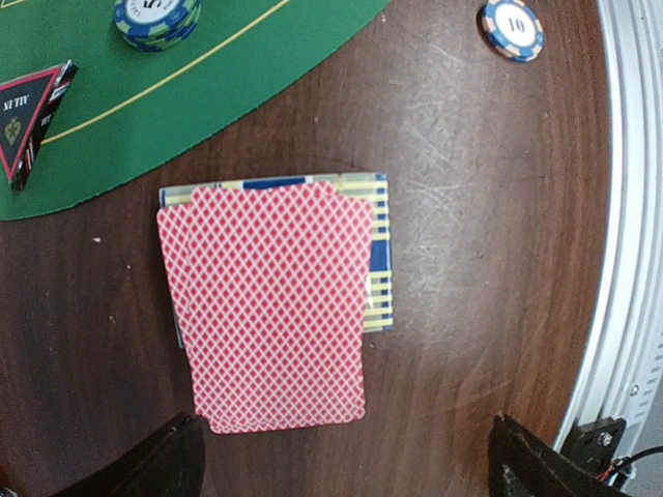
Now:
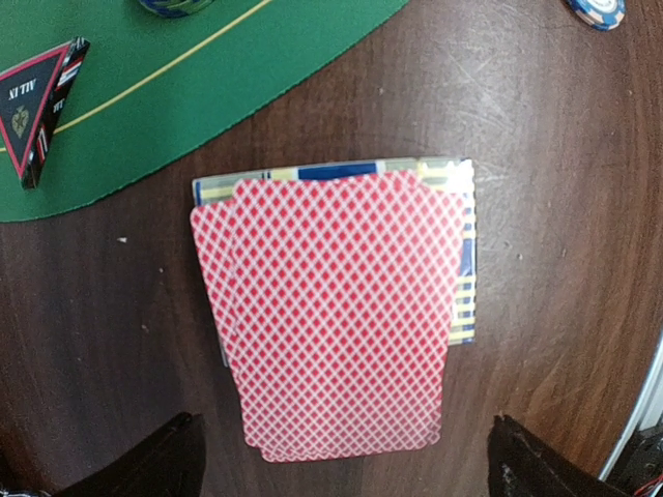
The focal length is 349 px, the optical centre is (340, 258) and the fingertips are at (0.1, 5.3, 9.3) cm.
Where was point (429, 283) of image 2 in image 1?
[344, 272]
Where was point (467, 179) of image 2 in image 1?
[382, 191]
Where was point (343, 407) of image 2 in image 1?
[277, 379]
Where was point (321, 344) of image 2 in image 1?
[257, 322]
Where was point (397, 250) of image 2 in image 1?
[317, 244]
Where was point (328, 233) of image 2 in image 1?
[263, 230]
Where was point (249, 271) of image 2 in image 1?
[200, 260]
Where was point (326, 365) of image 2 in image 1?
[261, 341]
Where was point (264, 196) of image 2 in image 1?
[214, 200]
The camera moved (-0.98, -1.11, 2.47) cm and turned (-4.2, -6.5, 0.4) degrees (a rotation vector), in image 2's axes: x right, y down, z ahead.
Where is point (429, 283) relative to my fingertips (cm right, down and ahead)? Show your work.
Match in image 1: (344, 272)
Lens distortion: small
With the camera's turn undone = (344, 272) rotated by (4.2, 6.5, -0.4) degrees = (384, 246)
Parallax in x = 384 - 429 = -45 px
Pixels from centre = 384 - 340 = 44 px
Depth = (focal length * move right - pixels from centre * move ahead) / parallax = (349 * (-0.98) - 44 * 2.47) / (-45) = (-342.02 - 108.68) / (-45) = -450.7 / (-45) = 10.0 cm
Right of the camera = (x - centre x) * depth / focal length = (429 - 340) * 10.0 / 349 = 2.6 cm
Down from the camera = (y - centre y) * depth / focal length = (283 - 258) * 10.0 / 349 = 0.7 cm
Offset = (right, down, depth) - fingertips = (2.6, 0.7, 10.0) - (0.1, 5.3, 9.3) = (2.5, -4.6, 0.7) cm
Between the fingers? no
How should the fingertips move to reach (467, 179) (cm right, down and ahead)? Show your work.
Match in image 1: (382, 191)
Lens distortion: too large to triangulate
Estimated depth: about 10.5 cm
Right of the camera: about 4.1 cm
Down from the camera: about -2.5 cm
Offset = (right, down, depth) - fingertips = (4.1, -2.5, 10.5) - (0.1, 5.3, 9.3) = (4.0, -7.8, 1.2) cm
Between the fingers? no
